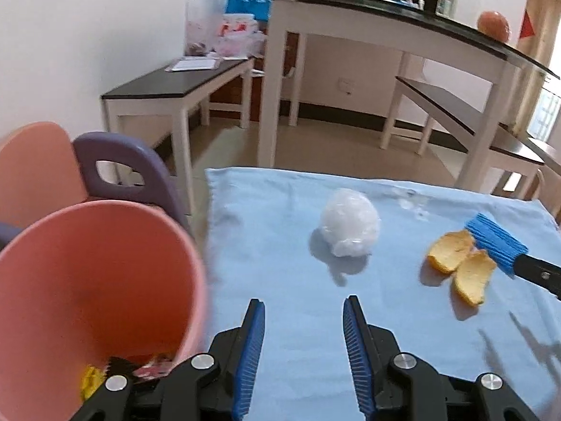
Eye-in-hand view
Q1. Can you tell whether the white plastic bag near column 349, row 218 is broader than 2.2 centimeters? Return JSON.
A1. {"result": true}

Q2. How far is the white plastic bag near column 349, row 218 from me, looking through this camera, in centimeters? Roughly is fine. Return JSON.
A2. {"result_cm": 25}

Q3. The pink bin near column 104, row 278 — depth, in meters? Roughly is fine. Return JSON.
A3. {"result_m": 0.27}

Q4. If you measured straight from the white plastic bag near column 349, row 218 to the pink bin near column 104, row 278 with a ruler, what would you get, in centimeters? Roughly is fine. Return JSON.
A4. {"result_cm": 27}

